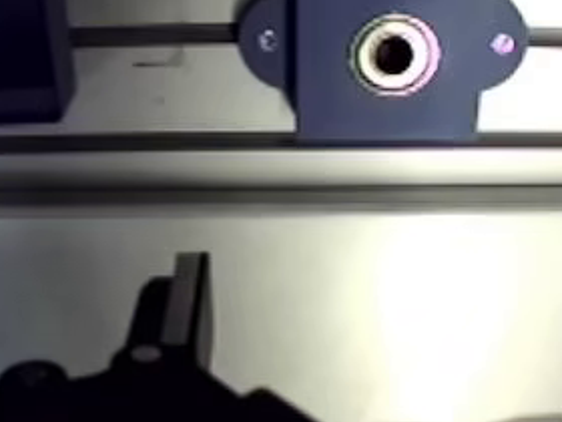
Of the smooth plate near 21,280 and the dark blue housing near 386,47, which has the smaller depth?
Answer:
the dark blue housing
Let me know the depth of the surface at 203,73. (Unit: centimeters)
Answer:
~32.0 centimeters
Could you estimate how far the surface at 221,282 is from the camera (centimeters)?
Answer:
~36.9 centimeters
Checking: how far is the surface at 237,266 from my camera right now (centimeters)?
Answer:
~36.4 centimeters
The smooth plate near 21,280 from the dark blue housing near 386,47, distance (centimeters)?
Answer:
~20.8 centimeters
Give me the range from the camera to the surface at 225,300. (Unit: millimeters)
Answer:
~376 millimeters
